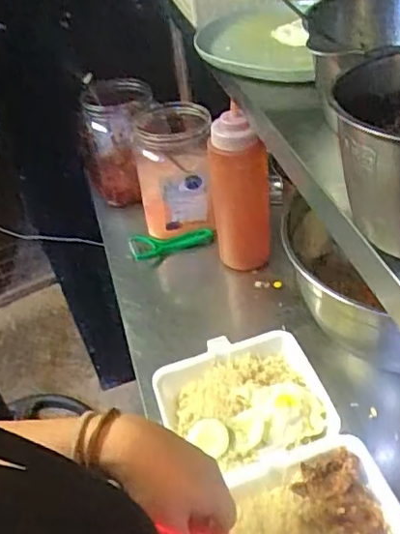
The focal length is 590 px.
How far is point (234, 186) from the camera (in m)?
0.788
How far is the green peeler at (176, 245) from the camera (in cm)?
92.1
